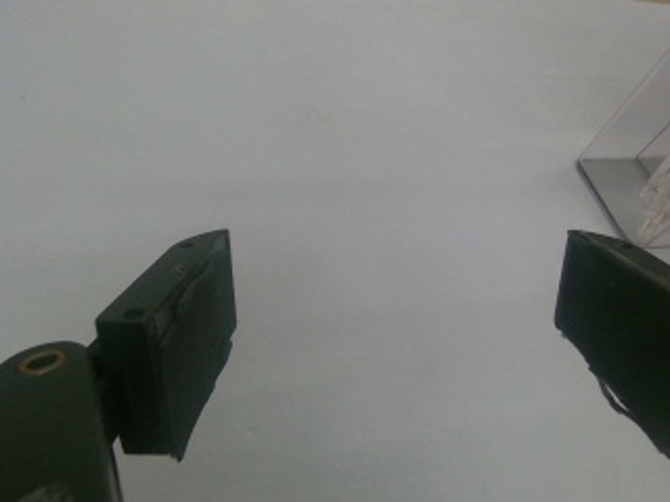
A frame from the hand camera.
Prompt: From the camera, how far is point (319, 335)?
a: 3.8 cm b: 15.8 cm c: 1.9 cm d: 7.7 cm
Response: b: 15.8 cm

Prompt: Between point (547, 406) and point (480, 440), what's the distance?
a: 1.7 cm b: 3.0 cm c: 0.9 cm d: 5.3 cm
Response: b: 3.0 cm

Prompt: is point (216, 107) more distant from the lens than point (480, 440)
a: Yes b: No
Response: a: Yes

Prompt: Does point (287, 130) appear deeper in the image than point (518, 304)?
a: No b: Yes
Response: b: Yes

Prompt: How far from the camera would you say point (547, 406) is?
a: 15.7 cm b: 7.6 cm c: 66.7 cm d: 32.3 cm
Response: a: 15.7 cm

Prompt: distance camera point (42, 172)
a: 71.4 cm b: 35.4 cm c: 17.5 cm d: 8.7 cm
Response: c: 17.5 cm

